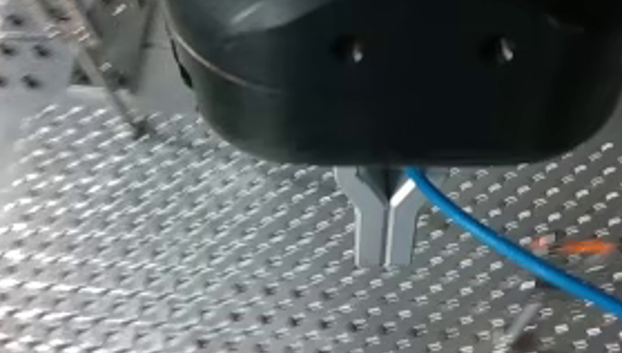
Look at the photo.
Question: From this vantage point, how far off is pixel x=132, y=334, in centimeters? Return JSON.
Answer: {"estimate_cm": 45.0}

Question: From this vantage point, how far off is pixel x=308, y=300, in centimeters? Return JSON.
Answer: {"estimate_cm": 45.1}

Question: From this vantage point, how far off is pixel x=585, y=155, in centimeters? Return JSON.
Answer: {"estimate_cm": 48.8}

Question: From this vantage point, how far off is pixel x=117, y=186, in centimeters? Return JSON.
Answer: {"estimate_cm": 50.3}

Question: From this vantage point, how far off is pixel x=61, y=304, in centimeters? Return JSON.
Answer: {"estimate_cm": 46.5}

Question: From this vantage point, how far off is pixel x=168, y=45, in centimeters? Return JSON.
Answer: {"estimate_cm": 56.2}

